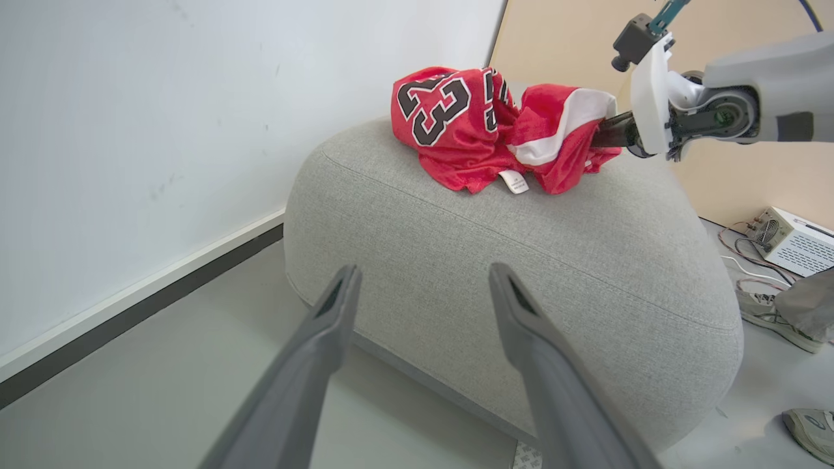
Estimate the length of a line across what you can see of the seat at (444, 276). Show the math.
Physical size ≈ 52.6 cm
Opposite edges: (284, 252), (741, 323)
Apparent size = √((741 - 284)² + (323 - 252)²) = 462 px
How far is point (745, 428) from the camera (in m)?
0.571
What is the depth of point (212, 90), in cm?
44.4
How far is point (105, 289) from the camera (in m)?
0.424
